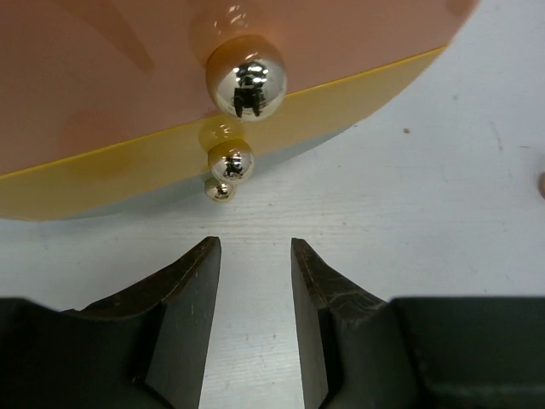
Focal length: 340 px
* **depth at the surface at (x=273, y=360) (inches):** 11.4
* **camera depth of the surface at (x=31, y=377) (inches):** 1.5
* **the surface at (x=111, y=278) distance from viewpoint (inches):** 10.8
* **measured depth of the surface at (x=260, y=224) (inches):** 11.9
* **depth at the surface at (x=184, y=223) (inches):** 11.4
